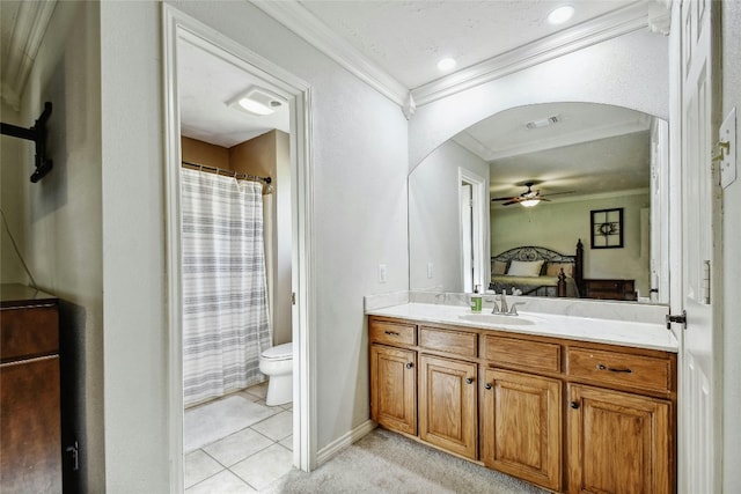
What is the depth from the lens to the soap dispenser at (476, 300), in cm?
225.1
